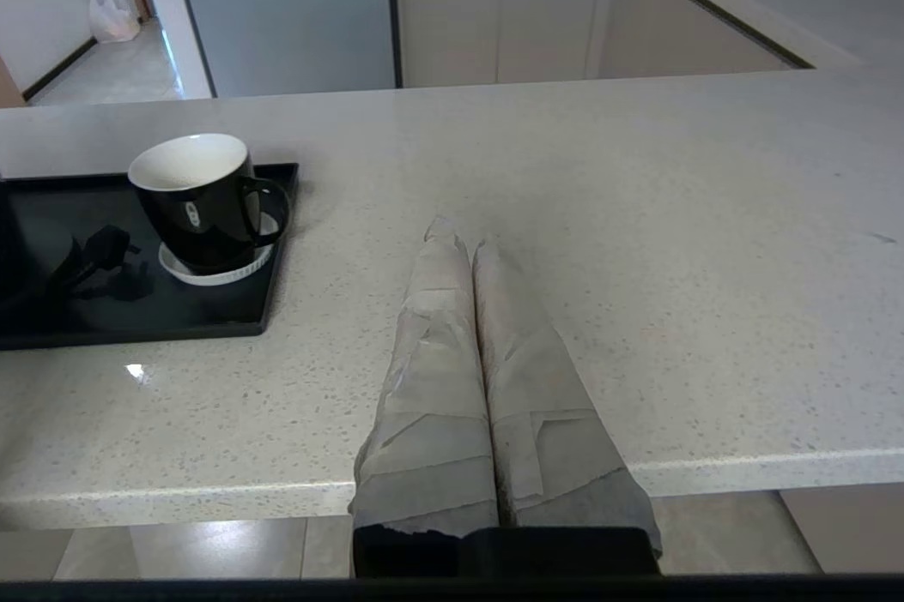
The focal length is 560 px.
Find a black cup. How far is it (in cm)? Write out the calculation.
Position in the image: (200, 189)
Endpoints: (161, 238), (250, 161)
Span in pixels = sqrt((250 - 161)**2 + (238 - 161)**2) = 118 px
Actual span ~ 9.1 cm
Depth = focal length * actual span / span in pixels = 560 * 9.1 / 118 = 43.2 cm
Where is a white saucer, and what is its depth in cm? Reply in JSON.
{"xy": [169, 261], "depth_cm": 44.9}
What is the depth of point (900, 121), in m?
0.611
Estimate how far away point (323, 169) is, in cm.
56.4
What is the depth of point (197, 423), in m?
0.352
